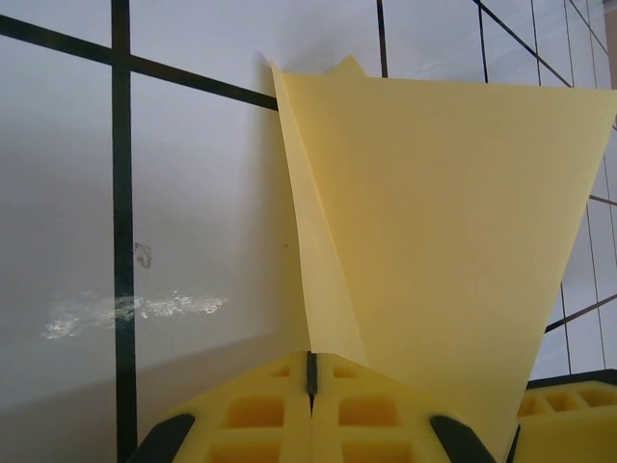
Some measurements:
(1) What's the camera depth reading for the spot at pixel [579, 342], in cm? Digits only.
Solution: 29.5
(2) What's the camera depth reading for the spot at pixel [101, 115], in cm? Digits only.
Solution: 8.1
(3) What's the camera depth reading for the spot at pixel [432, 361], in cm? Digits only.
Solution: 11.8
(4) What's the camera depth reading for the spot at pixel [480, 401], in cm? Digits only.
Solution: 11.8
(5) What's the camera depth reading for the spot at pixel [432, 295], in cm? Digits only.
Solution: 11.5
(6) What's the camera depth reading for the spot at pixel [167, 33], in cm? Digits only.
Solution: 9.3
